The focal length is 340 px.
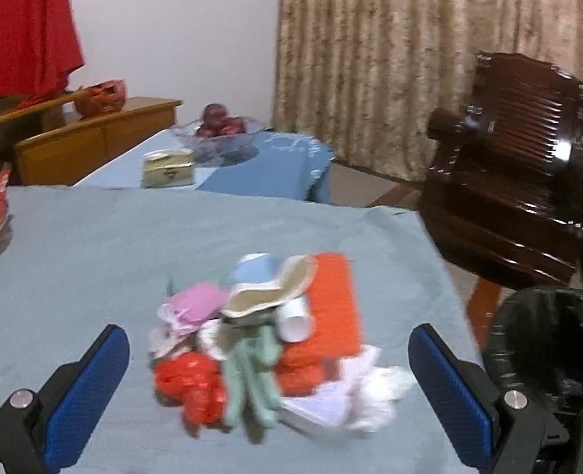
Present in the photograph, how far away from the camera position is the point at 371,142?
7.609 ft

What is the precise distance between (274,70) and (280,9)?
522 millimetres

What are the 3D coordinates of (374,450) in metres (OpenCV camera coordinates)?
(0.075, 0.185, 0.249)

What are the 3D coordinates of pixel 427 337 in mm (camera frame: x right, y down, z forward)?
(45, 33, 102)

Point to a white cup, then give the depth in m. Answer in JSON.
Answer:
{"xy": [298, 317], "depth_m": 0.271}

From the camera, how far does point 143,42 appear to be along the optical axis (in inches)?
61.45

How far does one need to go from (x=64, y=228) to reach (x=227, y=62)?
6.435 ft

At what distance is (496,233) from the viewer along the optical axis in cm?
121.4

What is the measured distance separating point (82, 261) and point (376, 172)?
218.8cm

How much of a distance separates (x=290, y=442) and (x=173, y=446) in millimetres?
103

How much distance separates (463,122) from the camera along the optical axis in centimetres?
124.2

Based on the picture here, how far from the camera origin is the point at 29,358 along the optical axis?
0.29 meters

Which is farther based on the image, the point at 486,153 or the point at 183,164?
the point at 486,153

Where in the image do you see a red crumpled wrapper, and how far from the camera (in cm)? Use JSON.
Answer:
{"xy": [189, 379], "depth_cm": 26.8}

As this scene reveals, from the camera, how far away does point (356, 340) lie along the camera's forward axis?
27.2 cm

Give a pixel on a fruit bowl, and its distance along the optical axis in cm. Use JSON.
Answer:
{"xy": [220, 134], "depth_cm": 87.1}

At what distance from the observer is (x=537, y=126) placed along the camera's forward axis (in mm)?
1399

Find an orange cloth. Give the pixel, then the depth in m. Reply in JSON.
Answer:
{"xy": [331, 309], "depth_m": 0.298}

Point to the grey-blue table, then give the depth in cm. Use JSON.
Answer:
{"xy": [45, 292], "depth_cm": 39.5}

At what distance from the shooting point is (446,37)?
168.9 cm

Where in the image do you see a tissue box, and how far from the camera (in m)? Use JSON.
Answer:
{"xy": [168, 167], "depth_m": 0.706}

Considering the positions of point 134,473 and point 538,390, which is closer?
point 134,473

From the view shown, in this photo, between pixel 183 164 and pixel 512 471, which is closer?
pixel 512 471
